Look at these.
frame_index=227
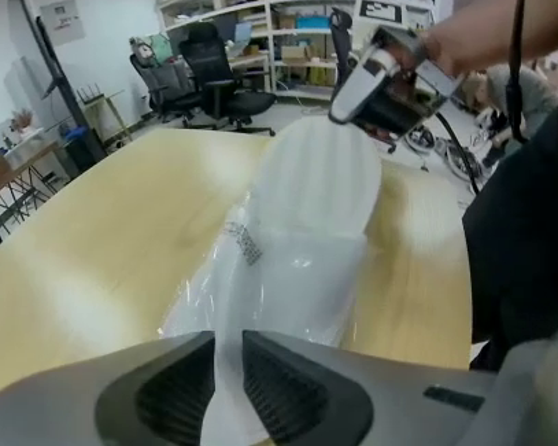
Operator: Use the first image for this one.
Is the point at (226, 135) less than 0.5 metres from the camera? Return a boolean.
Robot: True
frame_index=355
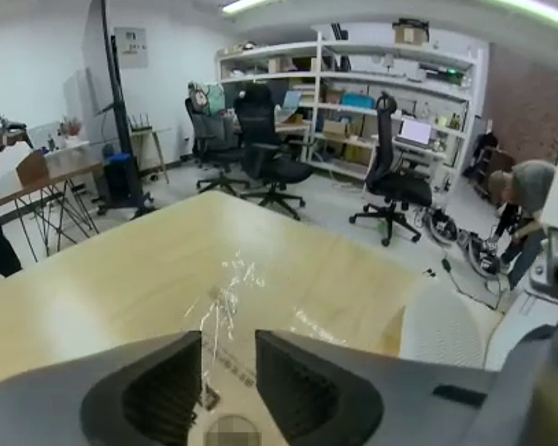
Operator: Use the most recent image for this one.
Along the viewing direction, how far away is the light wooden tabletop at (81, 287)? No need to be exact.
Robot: 0.2 metres
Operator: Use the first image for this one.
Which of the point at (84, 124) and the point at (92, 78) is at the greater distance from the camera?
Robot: The point at (92, 78)
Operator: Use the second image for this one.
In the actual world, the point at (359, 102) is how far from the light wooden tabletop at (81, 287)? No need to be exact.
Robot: 3.4 metres
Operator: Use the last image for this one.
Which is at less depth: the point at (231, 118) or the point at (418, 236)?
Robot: The point at (418, 236)
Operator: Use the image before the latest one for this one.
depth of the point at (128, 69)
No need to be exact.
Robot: 2.2 metres
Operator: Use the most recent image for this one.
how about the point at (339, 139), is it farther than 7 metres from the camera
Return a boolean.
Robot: False
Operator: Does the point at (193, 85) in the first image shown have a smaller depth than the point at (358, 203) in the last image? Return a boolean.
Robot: True
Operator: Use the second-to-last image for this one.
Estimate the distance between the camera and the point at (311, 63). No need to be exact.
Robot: 2.4 metres
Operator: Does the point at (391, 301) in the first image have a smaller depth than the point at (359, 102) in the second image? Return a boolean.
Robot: True
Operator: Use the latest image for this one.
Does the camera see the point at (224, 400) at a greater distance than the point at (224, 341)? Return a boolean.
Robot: False
